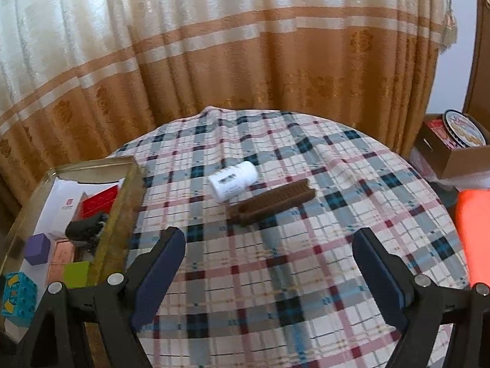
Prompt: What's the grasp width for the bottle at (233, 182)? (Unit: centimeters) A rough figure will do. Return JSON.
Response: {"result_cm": 3}

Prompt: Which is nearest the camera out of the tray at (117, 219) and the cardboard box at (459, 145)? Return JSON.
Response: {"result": "tray"}

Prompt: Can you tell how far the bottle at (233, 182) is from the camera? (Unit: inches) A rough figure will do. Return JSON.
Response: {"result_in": 11}

